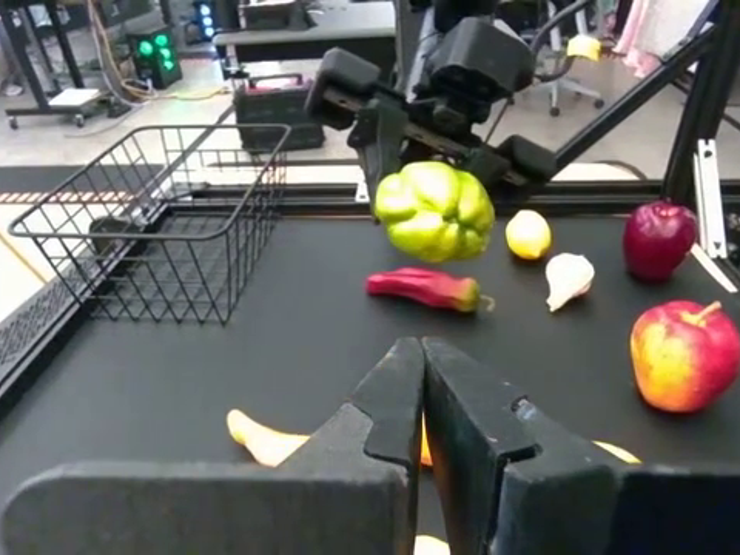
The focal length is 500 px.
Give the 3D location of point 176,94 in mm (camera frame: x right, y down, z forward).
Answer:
(-1700, -1605, 4404)

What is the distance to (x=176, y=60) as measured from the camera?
15.474 ft

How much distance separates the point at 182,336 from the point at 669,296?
52.0 centimetres

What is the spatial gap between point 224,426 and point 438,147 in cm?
28.7

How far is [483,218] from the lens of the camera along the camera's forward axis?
0.967 feet

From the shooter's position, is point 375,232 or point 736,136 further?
point 736,136

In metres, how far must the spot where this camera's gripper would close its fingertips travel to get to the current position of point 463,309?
0.41

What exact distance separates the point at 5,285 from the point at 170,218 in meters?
1.89

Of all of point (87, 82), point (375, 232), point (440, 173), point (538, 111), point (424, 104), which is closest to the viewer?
point (440, 173)

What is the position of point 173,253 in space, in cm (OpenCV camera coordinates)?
(-25.6, -3.1, 65.4)

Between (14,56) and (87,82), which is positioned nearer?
(14,56)

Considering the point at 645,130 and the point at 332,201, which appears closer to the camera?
the point at 332,201

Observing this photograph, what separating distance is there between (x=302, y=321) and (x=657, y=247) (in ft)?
1.26

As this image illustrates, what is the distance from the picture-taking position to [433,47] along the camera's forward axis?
360 millimetres

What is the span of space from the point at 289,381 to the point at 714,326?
353 millimetres

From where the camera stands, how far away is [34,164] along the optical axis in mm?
3277

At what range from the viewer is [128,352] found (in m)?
0.50

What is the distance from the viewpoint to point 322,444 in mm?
63

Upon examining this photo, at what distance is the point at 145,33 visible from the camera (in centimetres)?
449.5

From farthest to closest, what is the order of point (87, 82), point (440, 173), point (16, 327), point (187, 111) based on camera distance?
1. point (87, 82)
2. point (187, 111)
3. point (16, 327)
4. point (440, 173)

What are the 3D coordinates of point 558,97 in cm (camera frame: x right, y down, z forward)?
(149.0, -141.7, 392.4)

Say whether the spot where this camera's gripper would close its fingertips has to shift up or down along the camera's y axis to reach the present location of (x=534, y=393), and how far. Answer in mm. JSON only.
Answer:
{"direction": "down", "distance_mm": 82}

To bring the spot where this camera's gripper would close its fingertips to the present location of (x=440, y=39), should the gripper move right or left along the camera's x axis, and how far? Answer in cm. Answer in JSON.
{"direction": "right", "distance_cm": 4.1}

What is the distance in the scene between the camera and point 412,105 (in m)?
0.36

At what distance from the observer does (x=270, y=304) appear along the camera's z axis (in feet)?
1.83

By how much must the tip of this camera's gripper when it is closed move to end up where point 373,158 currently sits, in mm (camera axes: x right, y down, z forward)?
(-9, -105, 247)

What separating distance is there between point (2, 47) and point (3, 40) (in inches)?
9.82
